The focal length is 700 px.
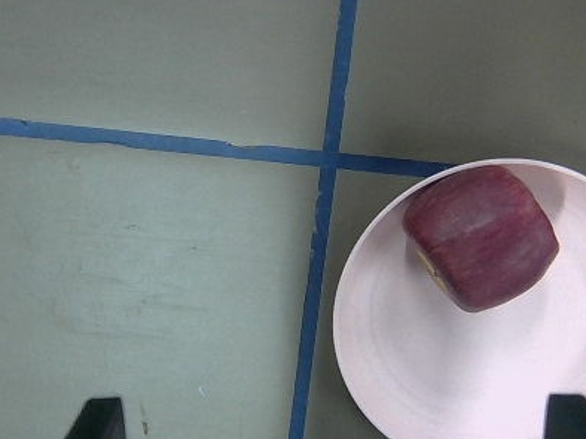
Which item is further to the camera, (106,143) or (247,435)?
(247,435)

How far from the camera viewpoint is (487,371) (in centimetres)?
44.7

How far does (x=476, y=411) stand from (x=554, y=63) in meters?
0.221

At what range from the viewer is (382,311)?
1.438 feet

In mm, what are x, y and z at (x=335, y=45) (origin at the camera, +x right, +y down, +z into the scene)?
(25, -102, 413)

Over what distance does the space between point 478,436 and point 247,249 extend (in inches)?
7.48

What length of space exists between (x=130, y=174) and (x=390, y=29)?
17.9cm

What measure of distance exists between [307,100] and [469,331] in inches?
6.97

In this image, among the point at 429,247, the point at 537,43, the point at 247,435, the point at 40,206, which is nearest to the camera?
the point at 429,247

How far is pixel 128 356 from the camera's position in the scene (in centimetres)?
45.5

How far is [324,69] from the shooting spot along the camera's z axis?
0.416m

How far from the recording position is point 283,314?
0.447 m

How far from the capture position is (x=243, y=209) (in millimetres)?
433

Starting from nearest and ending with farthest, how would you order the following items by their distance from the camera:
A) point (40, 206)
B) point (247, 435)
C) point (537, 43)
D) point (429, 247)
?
point (429, 247)
point (537, 43)
point (40, 206)
point (247, 435)

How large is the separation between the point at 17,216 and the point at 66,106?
7.8 centimetres

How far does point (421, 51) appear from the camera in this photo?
41.2 centimetres

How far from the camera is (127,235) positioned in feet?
1.441

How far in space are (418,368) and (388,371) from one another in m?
0.019

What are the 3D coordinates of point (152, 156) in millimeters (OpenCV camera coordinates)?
(-86, -38, 428)

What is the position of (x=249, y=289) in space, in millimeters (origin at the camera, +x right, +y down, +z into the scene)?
(-28, 45, 444)

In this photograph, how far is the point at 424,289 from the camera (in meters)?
0.436

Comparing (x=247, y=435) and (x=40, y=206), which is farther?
(x=247, y=435)
